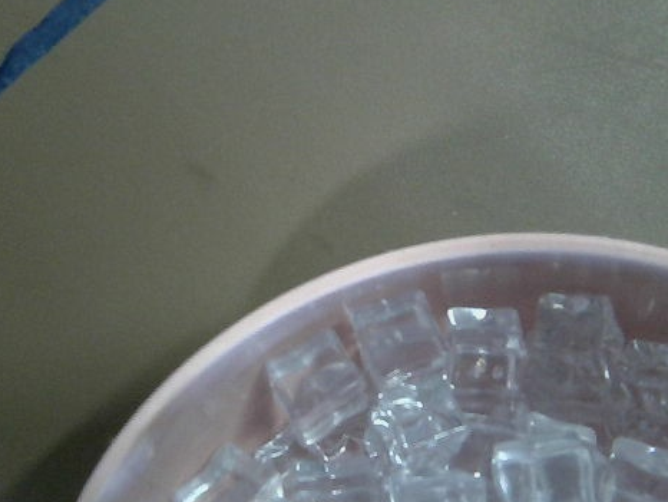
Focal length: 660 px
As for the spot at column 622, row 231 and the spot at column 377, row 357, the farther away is the spot at column 622, row 231.
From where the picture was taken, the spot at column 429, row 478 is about seventeen centimetres away.
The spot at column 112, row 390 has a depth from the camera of twenty-three centimetres.
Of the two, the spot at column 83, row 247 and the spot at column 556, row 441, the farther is the spot at column 83, row 247.
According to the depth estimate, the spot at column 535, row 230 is twenty-two centimetres from the camera.
